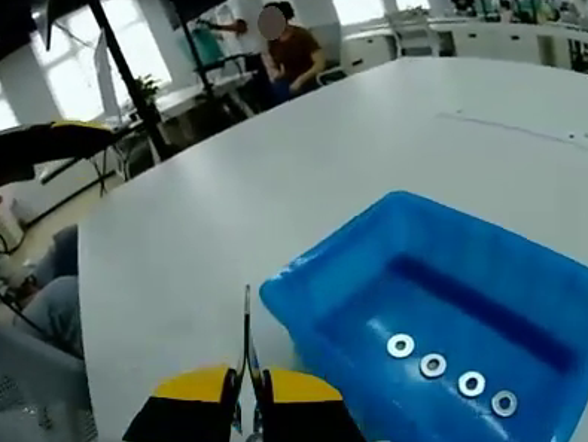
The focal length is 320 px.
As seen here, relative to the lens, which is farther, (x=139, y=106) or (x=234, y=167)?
(x=139, y=106)

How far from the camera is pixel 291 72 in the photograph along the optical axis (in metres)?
1.96

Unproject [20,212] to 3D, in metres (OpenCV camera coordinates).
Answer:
(-3.619, -0.104, 3.008)

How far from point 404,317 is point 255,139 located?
0.48m

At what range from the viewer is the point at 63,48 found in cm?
274.0

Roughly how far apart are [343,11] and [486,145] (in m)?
5.19

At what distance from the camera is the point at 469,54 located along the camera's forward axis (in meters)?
2.00

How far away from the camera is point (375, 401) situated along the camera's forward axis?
11.0 cm

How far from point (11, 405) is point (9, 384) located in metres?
0.02

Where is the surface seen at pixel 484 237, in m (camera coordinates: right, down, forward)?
(0.113, 0.010, 0.160)

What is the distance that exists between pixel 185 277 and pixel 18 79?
4.40 meters

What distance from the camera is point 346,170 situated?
1.236 feet

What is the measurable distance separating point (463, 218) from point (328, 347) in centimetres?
11.1

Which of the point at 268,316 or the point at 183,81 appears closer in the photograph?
the point at 268,316

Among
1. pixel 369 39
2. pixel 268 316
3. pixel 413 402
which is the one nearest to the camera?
pixel 413 402

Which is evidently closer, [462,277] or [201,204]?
[462,277]

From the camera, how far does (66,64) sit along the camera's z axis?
2.85 metres

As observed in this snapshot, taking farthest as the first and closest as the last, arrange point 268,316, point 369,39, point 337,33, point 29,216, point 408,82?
point 29,216 > point 369,39 > point 337,33 > point 408,82 > point 268,316

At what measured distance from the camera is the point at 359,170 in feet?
1.21

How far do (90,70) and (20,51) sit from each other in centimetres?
109.1

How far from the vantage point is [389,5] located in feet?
15.44

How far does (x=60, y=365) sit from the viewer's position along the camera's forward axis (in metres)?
0.18

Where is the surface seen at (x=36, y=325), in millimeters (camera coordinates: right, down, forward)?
(-574, 248, 507)
